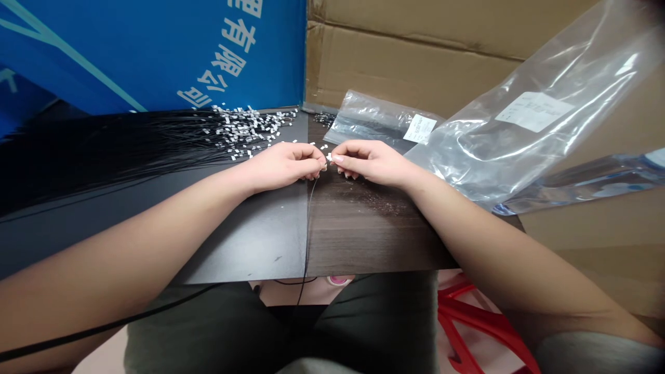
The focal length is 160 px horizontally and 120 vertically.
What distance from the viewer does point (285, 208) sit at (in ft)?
0.841

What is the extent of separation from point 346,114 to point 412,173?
0.770ft

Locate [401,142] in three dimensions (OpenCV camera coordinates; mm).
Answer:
(162, -129, 355)

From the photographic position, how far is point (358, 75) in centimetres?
30.9

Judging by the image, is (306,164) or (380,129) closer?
(306,164)

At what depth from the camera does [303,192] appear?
275 millimetres

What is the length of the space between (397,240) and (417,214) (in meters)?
0.072

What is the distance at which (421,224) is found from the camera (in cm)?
27.3

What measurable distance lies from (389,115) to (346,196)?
0.796 ft

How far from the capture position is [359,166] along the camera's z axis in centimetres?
22.5

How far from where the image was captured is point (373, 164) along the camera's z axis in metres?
0.217

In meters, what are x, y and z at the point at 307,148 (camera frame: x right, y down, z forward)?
(-0.027, -0.075, 0.234)

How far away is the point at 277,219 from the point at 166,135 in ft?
0.926

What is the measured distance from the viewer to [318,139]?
0.358m

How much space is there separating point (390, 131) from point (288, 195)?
0.277 meters

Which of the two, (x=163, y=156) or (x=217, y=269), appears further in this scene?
(x=163, y=156)

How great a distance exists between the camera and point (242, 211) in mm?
252

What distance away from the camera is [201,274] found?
0.655 ft

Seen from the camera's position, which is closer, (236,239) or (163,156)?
(236,239)

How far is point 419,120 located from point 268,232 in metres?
0.403

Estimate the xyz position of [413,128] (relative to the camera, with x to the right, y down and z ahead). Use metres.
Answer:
(0.183, -0.164, 0.344)
